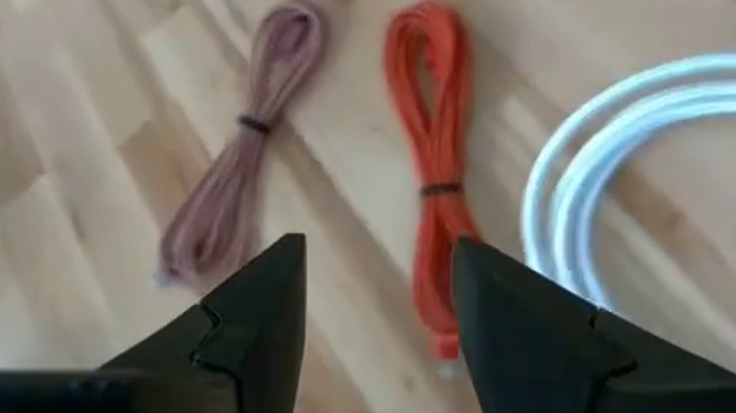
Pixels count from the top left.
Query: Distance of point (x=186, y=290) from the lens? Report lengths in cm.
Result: 27.4 centimetres.
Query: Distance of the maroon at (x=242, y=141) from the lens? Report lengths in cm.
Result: 27.4 centimetres.
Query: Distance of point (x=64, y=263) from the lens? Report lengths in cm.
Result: 29.6 centimetres.
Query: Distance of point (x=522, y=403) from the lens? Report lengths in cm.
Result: 7.9 centimetres.
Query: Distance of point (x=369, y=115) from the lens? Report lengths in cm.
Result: 26.9 centimetres.
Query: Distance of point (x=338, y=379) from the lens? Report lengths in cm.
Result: 24.7 centimetres.
